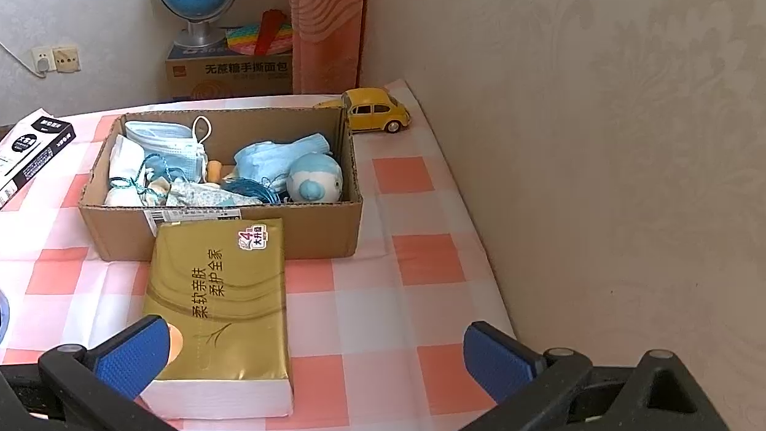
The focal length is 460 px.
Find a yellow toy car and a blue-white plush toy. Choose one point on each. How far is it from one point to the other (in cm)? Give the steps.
Yellow toy car: pixel (375, 110), depth ≈ 50.6 cm
Blue-white plush toy: pixel (314, 176), depth ≈ 36.1 cm
Offset across the image ≈ 11.1 cm
Depth offset = 50.6 − 36.1 = 14.5 cm
Total distance = √(offset across the image² + depth offset²) = √(11.1² + 14.5²) = 18.3 cm
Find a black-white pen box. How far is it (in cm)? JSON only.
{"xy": [21, 160], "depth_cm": 45.2}
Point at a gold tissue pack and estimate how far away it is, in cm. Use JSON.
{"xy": [217, 318], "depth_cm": 27.1}
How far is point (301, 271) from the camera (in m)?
0.374
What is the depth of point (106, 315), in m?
0.336
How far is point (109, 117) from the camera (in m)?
0.535
